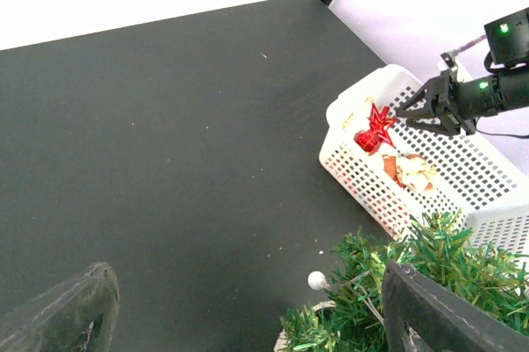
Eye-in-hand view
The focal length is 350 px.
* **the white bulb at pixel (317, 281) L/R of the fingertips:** right
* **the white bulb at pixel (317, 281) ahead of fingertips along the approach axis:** 6 inches
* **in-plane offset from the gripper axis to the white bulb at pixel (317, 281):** right 2 inches / down 6 inches
